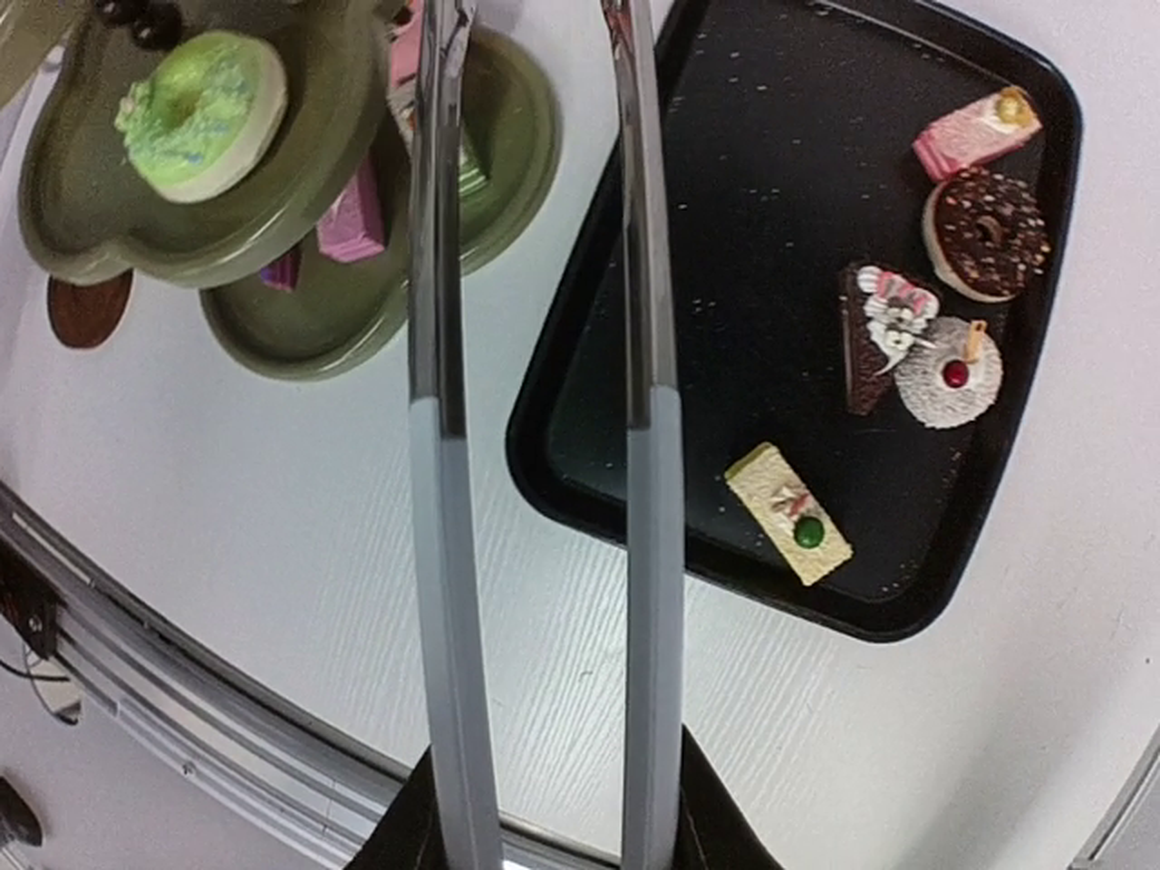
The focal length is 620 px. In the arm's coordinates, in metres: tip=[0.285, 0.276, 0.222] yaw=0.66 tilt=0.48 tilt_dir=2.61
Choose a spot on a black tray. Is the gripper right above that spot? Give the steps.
Black tray: at (800, 104)
Where the gripper would land: (647, 530)
Gap right in the image ≈ 0.091 m
Gap up in the image ≈ 0.227 m
Image right, in the arm's axes = (cos(yaw), sin(yaw)) = (cos(0.66), sin(0.66)) = (0.790, 0.613)
Image up, in the arm's axes = (-sin(yaw), cos(yaw)) = (-0.613, 0.790)
Move = gap right * image right + gap up * image up = 0.091 * (0.790, 0.613) + 0.227 * (-0.613, 0.790) = (-0.067, 0.235) m
Goal = tip + move = (0.285, 0.276) + (-0.067, 0.235) = (0.218, 0.511) m
Distance to move = sqrt((-0.067)^2 + 0.235^2) = 0.244 m
Lined up (within 0.02 m)? 0.244 >= 0.02, so no
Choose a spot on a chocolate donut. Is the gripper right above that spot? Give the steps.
Chocolate donut: at (985, 231)
Where the gripper would land: (647, 530)
Gap right in the image ≈ 0.181 m
Gap up in the image ≈ 0.151 m
Image right, in the arm's axes = (cos(yaw), sin(yaw)) = (cos(0.66), sin(0.66)) = (0.790, 0.613)
Image up, in the arm's axes = (-sin(yaw), cos(yaw)) = (-0.613, 0.790)
Move = gap right * image right + gap up * image up = 0.181 * (0.790, 0.613) + 0.151 * (-0.613, 0.790) = (0.050, 0.230) m
Goal = tip + move = (0.285, 0.276) + (0.050, 0.230) = (0.335, 0.506) m
Distance to move = sqrt(0.050^2 + 0.230^2) = 0.235 m
Lined up (within 0.02 m)? 0.235 >= 0.02, so no
